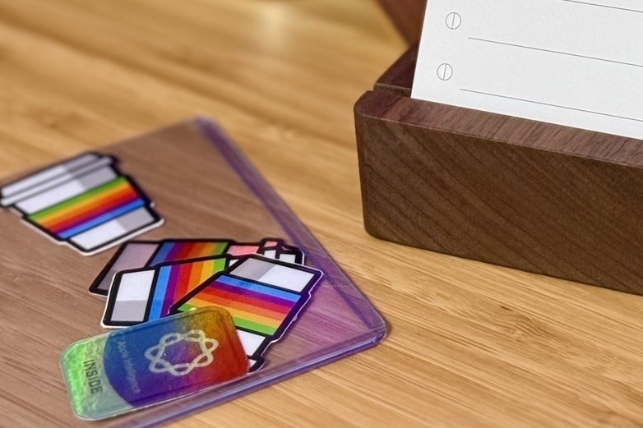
Are the camera and the point at [128, 8] separated by more than 20 inches?
Answer:
Yes
Between the point at [128, 8] and the colorful icon sticker at pixel [151, 363], what's the distance, in inches? A rough figure will do.
Answer:
7 inches
Using depth, how far is the point at [492, 1] from the point at [426, 218], in inches? A rough figure will do.
Answer:
2 inches
depth from camera for the colorful icon sticker at pixel [151, 363]
[inches] A rough figure will do.
Answer:
18 inches
Is the camera more than 10 inches away from the point at [492, 1]?
Answer:
Yes
What distance separates the point at [426, 218] from the camera, in inches? A rough figure will do.
Answer:
19 inches
How far away does the point at [603, 104] sit from the point where this was shot, in inches? A rough figure will do.
Answer:
18 inches
